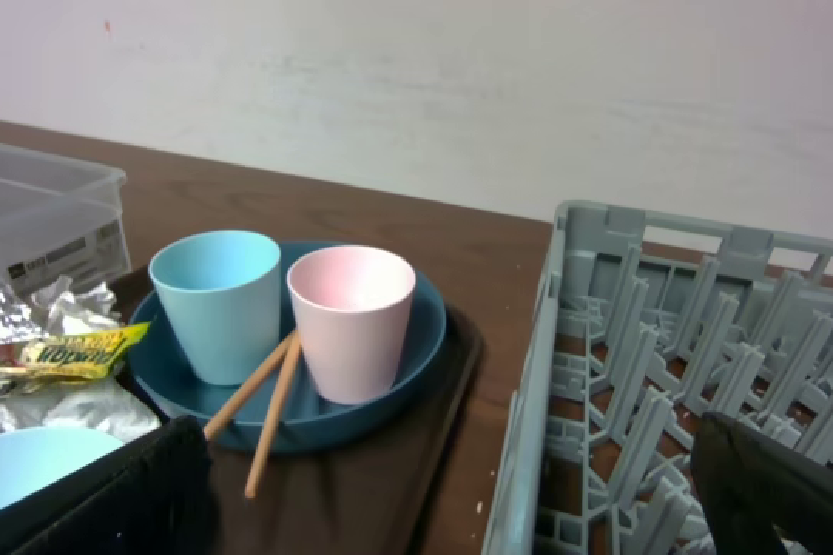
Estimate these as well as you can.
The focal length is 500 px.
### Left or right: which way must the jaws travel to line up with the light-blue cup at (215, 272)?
I'm going with left.

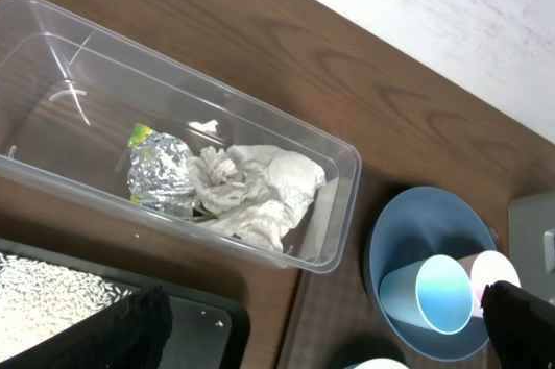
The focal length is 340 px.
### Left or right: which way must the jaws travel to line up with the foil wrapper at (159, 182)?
I'm going with left.

